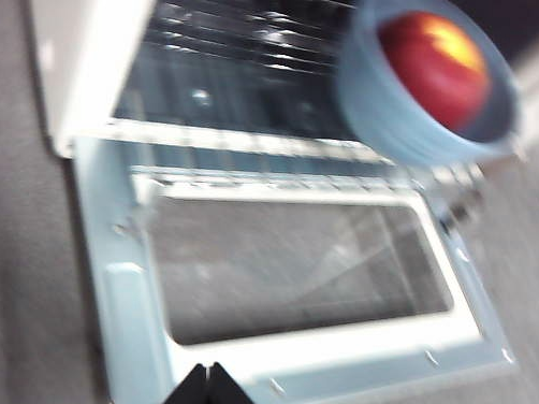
The straight-line distance between the gripper tips and the apple at [435, 59] is 25.3 cm.
